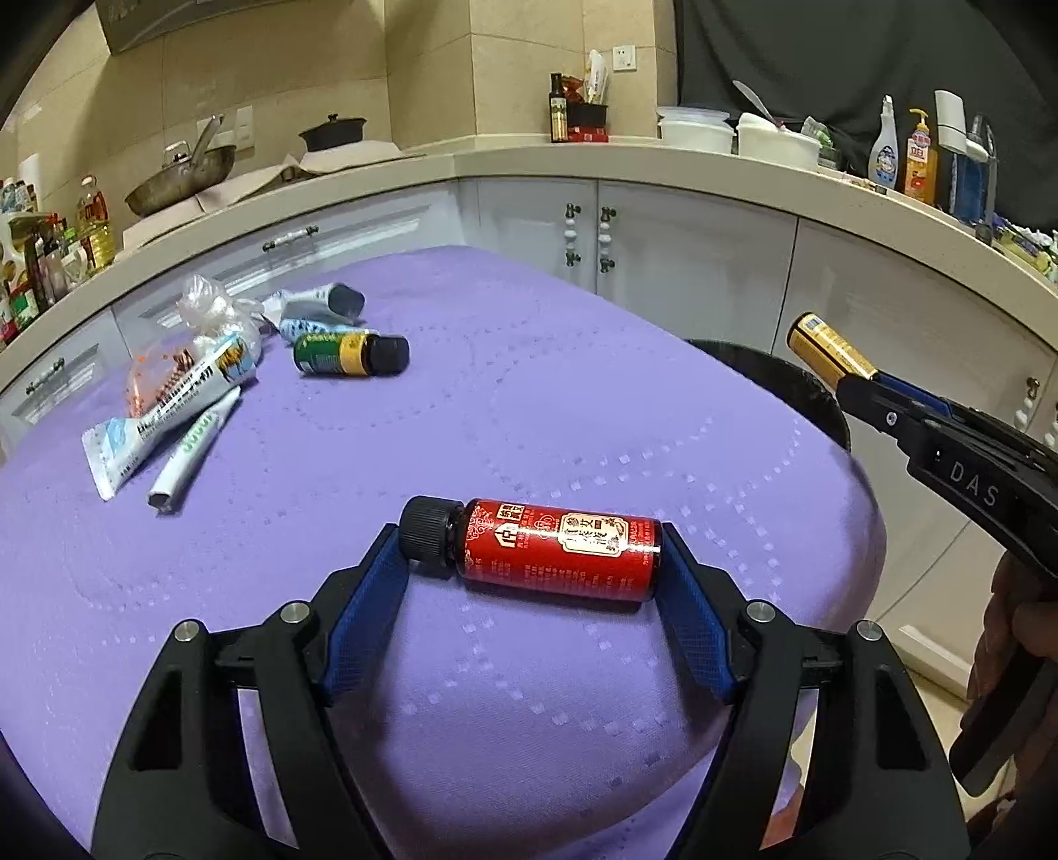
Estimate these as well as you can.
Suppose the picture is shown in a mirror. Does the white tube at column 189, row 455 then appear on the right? yes
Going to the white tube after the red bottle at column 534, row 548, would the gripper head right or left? left
